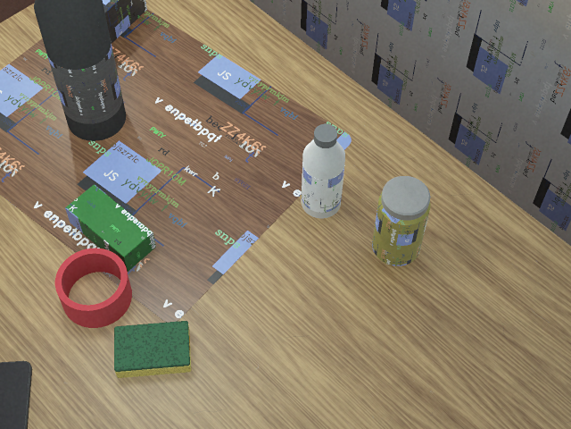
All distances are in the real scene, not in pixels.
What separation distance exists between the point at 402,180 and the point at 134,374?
0.419 metres

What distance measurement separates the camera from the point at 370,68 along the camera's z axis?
5.827 ft

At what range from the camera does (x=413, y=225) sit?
3.901 feet

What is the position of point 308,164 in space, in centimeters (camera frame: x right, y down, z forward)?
(3.0, -6.5, 123.3)

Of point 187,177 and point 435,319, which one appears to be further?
point 187,177

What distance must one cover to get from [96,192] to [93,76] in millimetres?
158

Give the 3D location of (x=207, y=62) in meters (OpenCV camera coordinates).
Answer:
(-0.123, -0.239, 1.479)

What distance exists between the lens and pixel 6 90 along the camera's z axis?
1444 millimetres

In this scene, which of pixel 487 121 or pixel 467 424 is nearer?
pixel 467 424

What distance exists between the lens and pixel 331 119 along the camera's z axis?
4.652 feet

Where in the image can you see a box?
[111, 226]

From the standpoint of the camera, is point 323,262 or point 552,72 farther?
point 552,72

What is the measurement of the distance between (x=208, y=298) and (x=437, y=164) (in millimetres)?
393

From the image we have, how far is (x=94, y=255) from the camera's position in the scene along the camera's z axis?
1.232 m

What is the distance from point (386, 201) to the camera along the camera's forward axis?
3.875ft

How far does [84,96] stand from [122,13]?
9.25 inches

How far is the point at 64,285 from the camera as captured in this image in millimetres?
1223

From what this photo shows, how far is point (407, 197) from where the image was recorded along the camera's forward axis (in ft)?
3.886
